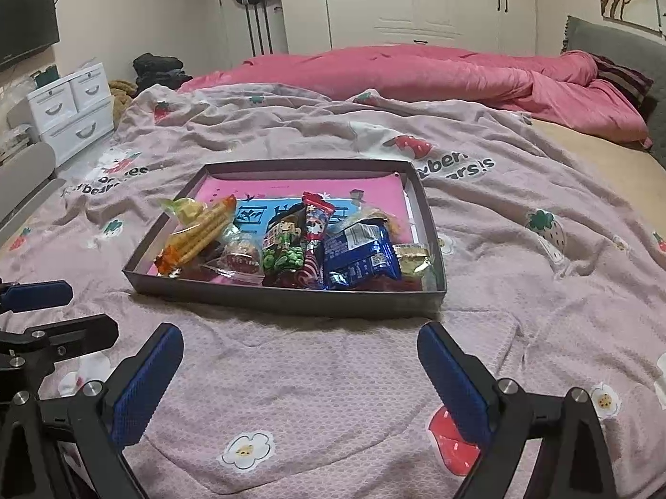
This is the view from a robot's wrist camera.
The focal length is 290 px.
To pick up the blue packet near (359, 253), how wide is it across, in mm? The width across the blue packet near (359, 253) works out to 59 millimetres.
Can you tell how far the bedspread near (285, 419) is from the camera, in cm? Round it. The bedspread near (285, 419) lies at roughly 18 centimetres from the camera.
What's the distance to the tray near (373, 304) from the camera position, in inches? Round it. Relative to the camera, the tray near (373, 304) sits at a depth of 9 inches.
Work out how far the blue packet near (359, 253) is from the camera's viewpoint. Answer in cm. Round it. The depth of the blue packet near (359, 253) is 23 centimetres.
